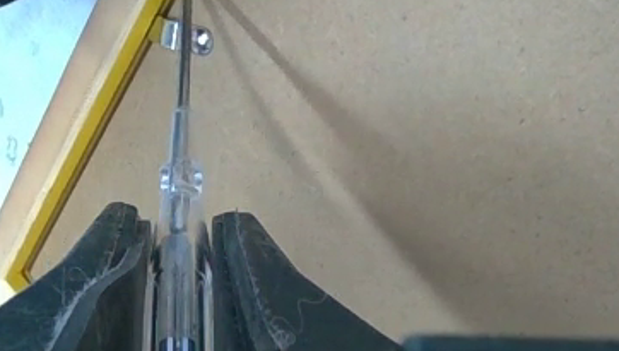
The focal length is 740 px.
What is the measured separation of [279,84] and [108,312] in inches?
4.26

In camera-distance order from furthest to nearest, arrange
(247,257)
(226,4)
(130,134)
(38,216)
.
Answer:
(38,216) > (130,134) > (226,4) > (247,257)

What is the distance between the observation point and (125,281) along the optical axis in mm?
99

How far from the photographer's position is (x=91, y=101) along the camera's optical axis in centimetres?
22.2

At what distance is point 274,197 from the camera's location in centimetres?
19.6

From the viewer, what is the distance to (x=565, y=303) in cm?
16.4

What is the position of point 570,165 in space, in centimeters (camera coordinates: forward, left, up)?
(15.6, -5.1, 0.2)

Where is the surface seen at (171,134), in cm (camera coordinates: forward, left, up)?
(20.0, 3.8, 1.1)

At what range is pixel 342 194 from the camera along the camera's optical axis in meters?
0.185

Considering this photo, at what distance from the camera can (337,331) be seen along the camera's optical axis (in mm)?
86

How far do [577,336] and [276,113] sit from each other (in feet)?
0.275

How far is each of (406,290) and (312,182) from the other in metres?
0.034

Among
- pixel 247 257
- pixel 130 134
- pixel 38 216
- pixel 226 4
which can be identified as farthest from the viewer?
pixel 38 216

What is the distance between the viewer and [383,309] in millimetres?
187

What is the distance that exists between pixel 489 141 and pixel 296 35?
0.051m

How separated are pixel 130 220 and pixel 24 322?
0.153ft

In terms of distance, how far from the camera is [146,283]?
0.116m

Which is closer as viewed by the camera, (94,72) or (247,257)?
(247,257)

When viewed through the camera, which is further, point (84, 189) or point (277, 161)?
point (84, 189)

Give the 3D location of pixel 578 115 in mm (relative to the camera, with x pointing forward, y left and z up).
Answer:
(153, -52, 12)

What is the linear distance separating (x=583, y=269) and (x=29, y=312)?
0.115 meters

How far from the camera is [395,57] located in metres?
0.169
